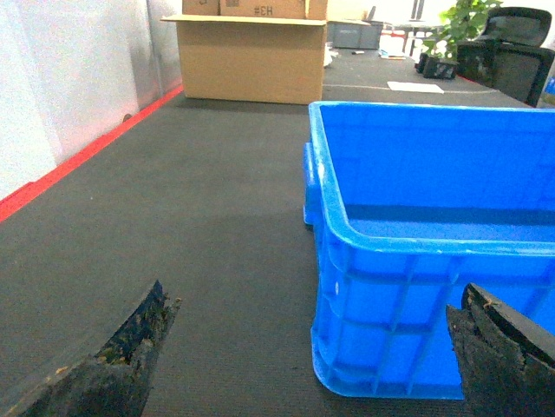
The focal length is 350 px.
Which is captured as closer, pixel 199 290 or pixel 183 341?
pixel 183 341

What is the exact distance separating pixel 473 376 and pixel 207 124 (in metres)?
0.926

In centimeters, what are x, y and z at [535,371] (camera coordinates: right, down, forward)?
(5.4, 3.4, 7.6)

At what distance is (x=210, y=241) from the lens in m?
0.487

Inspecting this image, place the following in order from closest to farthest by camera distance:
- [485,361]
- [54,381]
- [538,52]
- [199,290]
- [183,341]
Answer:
[54,381], [485,361], [183,341], [199,290], [538,52]

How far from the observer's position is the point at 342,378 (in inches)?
11.83

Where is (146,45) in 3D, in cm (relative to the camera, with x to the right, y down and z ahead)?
(-42.7, -52.8, 107.6)

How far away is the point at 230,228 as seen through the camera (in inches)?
20.36

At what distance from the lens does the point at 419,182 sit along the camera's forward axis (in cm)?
53.4

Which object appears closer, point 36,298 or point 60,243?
point 36,298

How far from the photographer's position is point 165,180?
64.7cm

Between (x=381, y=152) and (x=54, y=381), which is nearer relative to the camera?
(x=54, y=381)

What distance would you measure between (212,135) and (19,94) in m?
0.380

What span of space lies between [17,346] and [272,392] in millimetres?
250

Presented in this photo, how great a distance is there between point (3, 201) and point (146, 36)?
2.374 ft

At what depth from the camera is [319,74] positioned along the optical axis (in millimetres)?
1076

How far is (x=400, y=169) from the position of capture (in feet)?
1.720

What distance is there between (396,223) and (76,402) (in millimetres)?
498

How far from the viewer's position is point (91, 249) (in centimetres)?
46.6

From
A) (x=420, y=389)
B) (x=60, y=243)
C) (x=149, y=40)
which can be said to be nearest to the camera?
(x=420, y=389)

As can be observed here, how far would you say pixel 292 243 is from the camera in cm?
48.9

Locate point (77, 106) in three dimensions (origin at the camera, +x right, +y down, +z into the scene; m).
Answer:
(-0.461, -0.245, 0.773)

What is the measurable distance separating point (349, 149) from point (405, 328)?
312 millimetres
